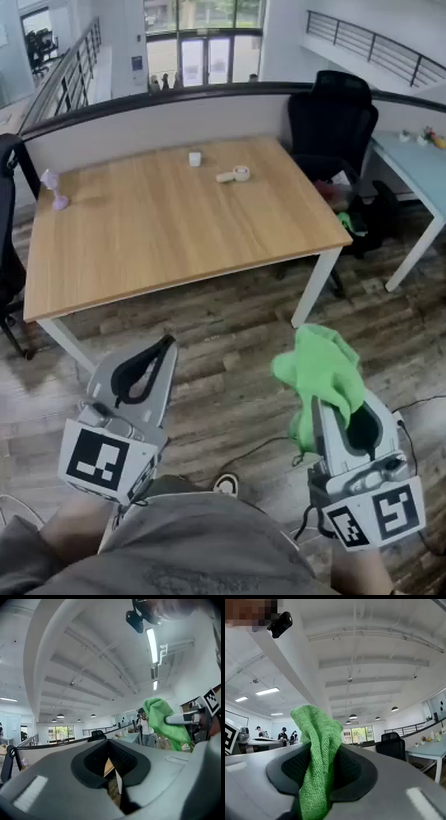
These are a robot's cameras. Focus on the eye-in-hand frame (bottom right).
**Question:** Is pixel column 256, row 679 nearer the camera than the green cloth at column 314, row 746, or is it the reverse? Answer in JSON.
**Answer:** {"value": "green cloth at column 314, row 746"}

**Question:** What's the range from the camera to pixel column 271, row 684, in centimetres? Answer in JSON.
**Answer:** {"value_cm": 305.1}

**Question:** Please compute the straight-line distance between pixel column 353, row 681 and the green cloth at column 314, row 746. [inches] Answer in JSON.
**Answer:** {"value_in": 173.2}

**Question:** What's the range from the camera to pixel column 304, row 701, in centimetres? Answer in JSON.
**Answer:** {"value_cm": 516.9}

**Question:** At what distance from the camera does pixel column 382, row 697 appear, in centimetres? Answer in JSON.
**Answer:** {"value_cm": 578.0}

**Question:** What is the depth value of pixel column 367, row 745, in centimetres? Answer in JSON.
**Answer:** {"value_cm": 132.8}

